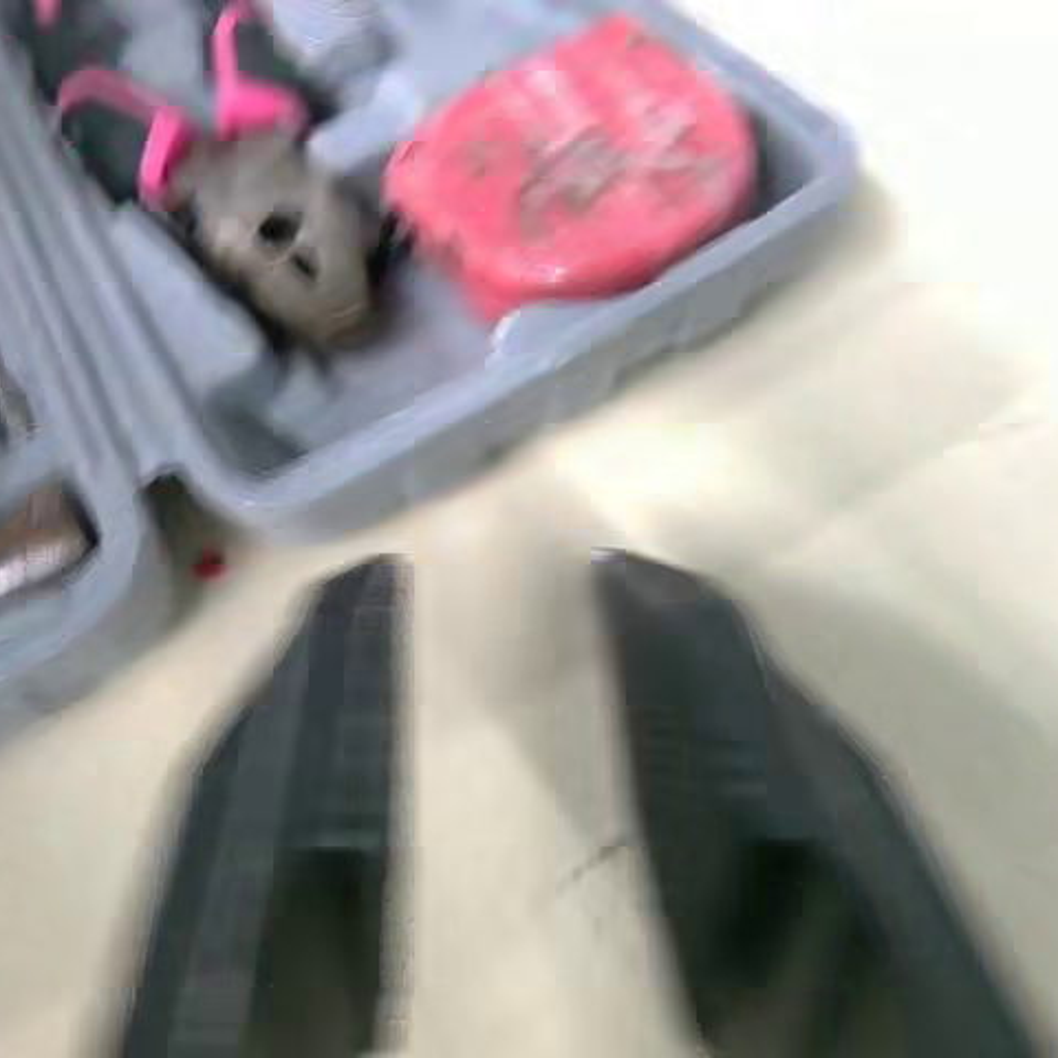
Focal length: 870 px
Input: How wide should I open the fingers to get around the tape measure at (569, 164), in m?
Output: 0.057 metres
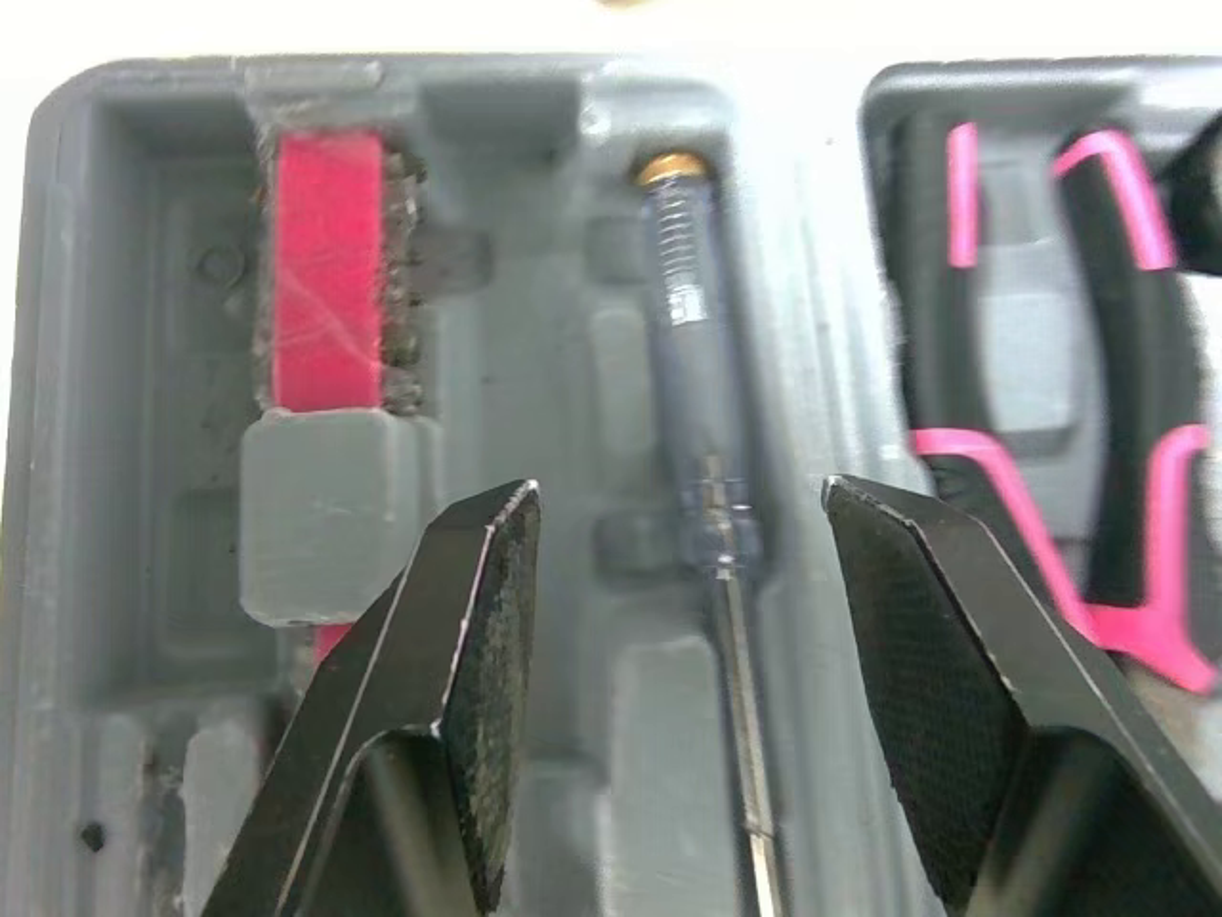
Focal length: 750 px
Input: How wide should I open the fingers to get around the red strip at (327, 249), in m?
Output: 0.017 metres
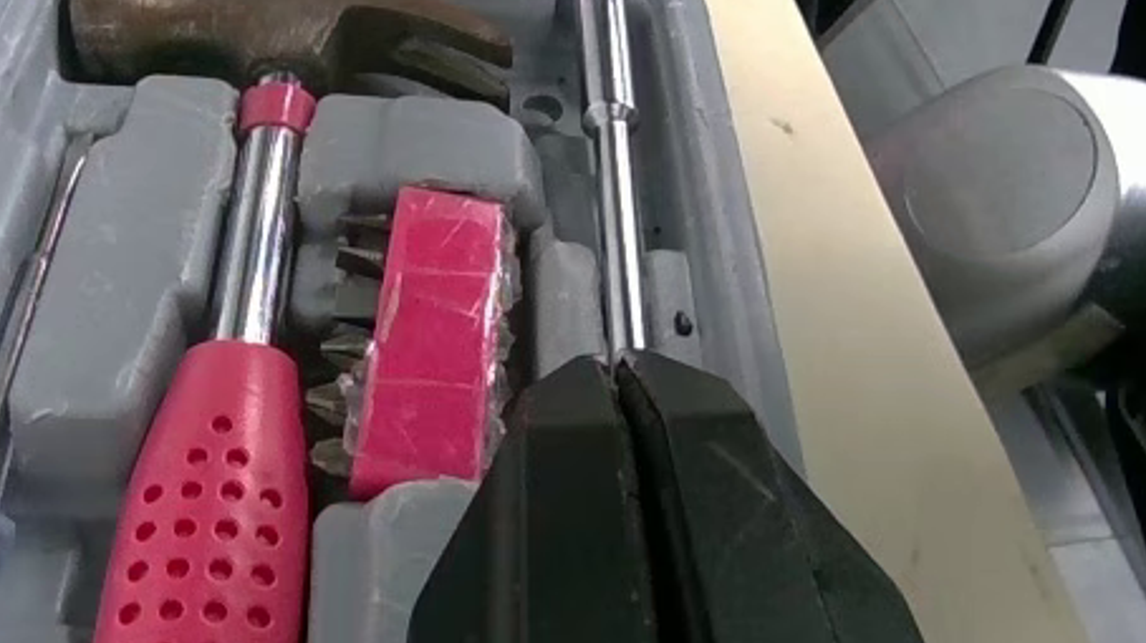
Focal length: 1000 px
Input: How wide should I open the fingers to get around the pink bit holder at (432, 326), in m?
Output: 0.018 metres
